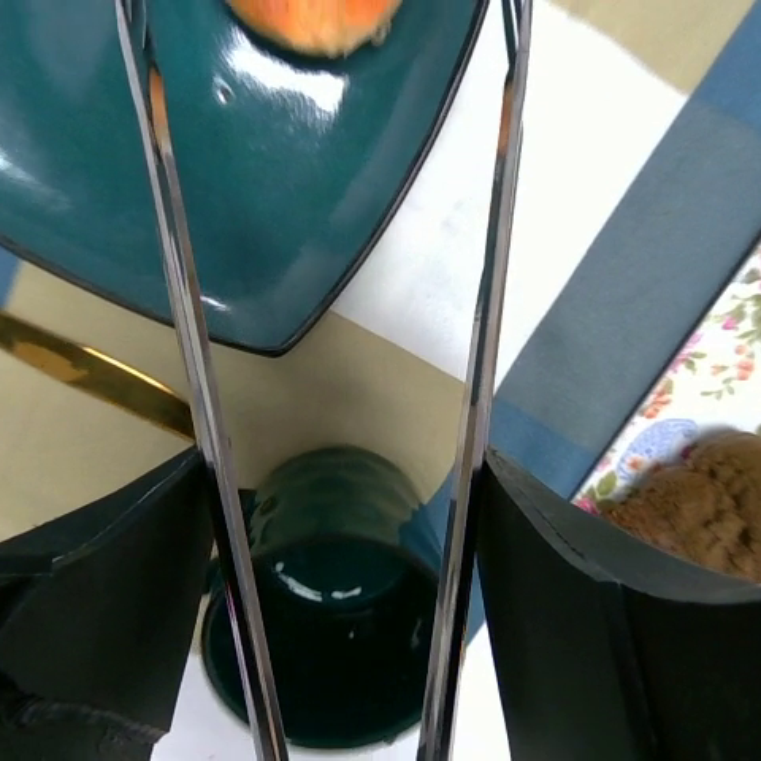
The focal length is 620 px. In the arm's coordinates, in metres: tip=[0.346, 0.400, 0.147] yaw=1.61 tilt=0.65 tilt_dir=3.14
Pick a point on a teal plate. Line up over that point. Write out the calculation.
Teal plate: pixel (2, 114)
Going straight down, the gripper lands at: (348, 365)
Gap right in the picture ≈ -0.117 m
Gap up in the picture ≈ 0.093 m
Picture right, in the arm's axes = (cos(yaw), sin(yaw)) = (cos(1.61), sin(1.61)) = (-0.039, 0.999)
Picture up, in the arm's axes = (-sin(yaw), cos(yaw)) = (-0.999, -0.039)
Move = gap right × picture right + gap up × picture up = -0.117 × (-0.039, 0.999) + 0.093 × (-0.999, -0.039) = (-0.088, -0.121) m
New position = tip + move = (0.346, 0.400) + (-0.088, -0.121) = (0.258, 0.279) m
Distance to move = √((-0.088)² + (-0.121)²) = 0.150 m
Lined up before the move (within 0.02 m)? 0.150 ≥ 0.02, so no
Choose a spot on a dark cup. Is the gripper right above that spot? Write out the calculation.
Dark cup: pixel (336, 634)
Going straight down, the gripper lands at: (348, 365)
Gap right in the picture ≈ -0.005 m
Gap up in the picture ≈ -0.120 m
Picture right, in the arm's axes = (cos(yaw), sin(yaw)) = (cos(1.61), sin(1.61)) = (-0.039, 0.999)
Picture up, in the arm's axes = (-sin(yaw), cos(yaw)) = (-0.999, -0.039)
Move = gap right × picture right + gap up × picture up = -0.005 × (-0.039, 0.999) + (-0.120) × (-0.999, -0.039) = (0.120, 0.000) m
New position = tip + move = (0.346, 0.400) + (0.120, 0.000) = (0.466, 0.400) m
Distance to move = √(0.120² + 0.000²) = 0.120 m
Lined up (within 0.02 m)? 0.120 ≥ 0.02, so no
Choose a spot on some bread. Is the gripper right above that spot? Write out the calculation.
Bread: pixel (313, 27)
Going straight down, the gripper lands at: (348, 365)
Gap right in the picture ≈ -0.010 m
Gap up in the picture ≈ 0.116 m
Picture right, in the arm's axes = (cos(yaw), sin(yaw)) = (cos(1.61), sin(1.61)) = (-0.039, 0.999)
Picture up, in the arm's axes = (-sin(yaw), cos(yaw)) = (-0.999, -0.039)
Move = gap right × picture right + gap up × picture up = -0.010 × (-0.039, 0.999) + 0.116 × (-0.999, -0.039) = (-0.115, -0.015) m
New position = tip + move = (0.346, 0.400) + (-0.115, -0.015) = (0.231, 0.385) m
Distance to move = √((-0.115)² + (-0.015)²) = 0.116 m
Lined up (within 0.02 m)? 0.116 ≥ 0.02, so no
